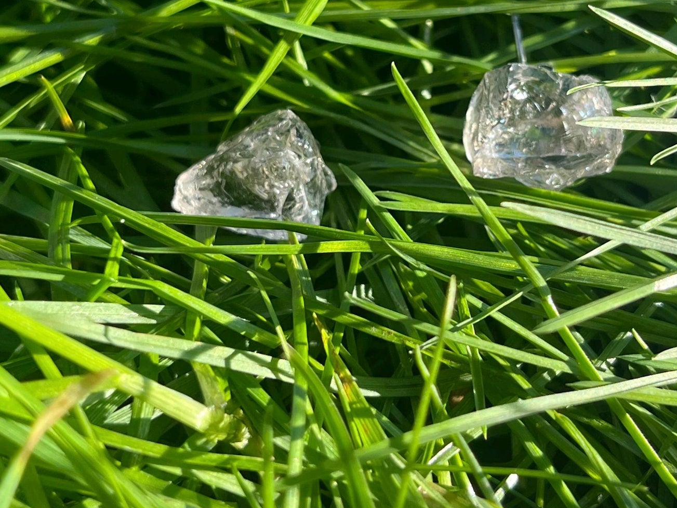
Could a parallel gripper set to 2.3 centimetres close around the raw quartz crystal at 261,176? Reply YES or NO. -> YES
I want to know how far the metal earring post at 519,39 is from the raw quartz crystal at 261,176. -> ~2.1 centimetres
I need the width of the clear quartz stud earring at 538,125. -> ~1.1 centimetres
Can you tell how far the raw quartz crystal at 261,176 is from the camera? -> ~7.6 centimetres
